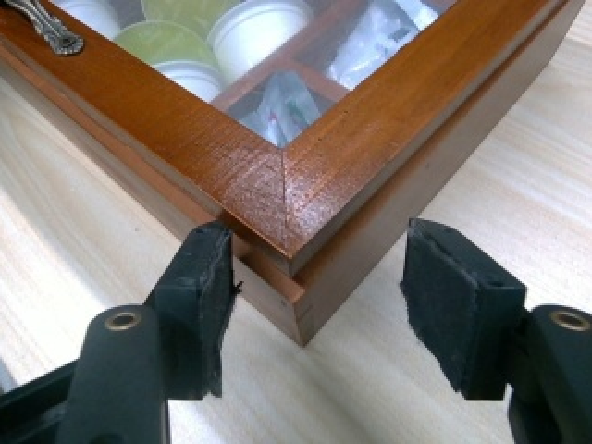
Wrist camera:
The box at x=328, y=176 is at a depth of 3.4 in.
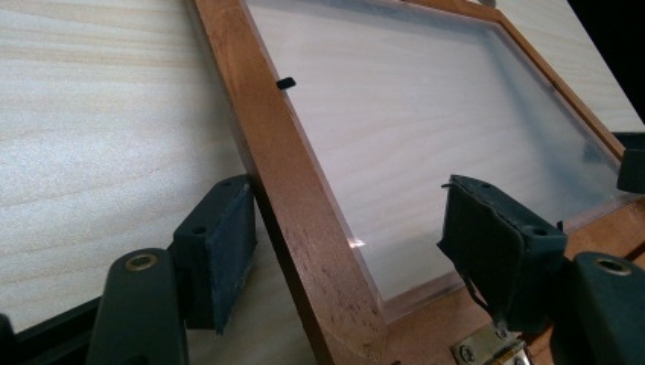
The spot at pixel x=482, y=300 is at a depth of 3.2 in.
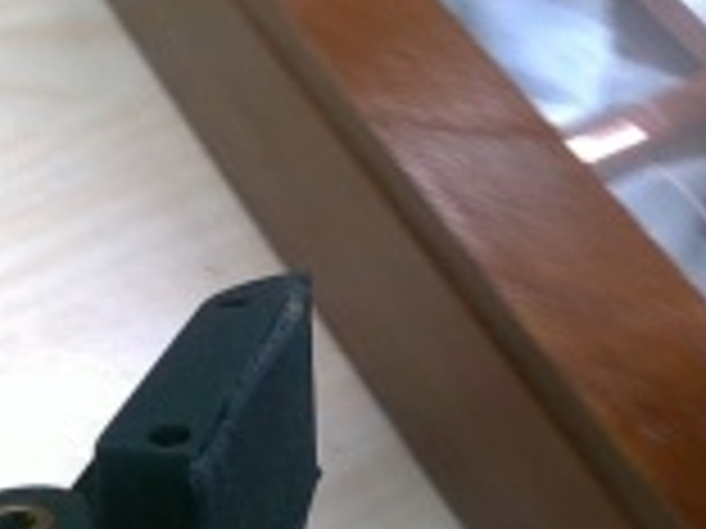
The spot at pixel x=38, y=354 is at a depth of 7.0 in.
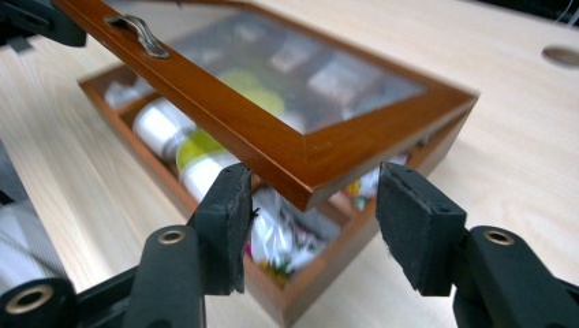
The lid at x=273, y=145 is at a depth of 3.8 in.
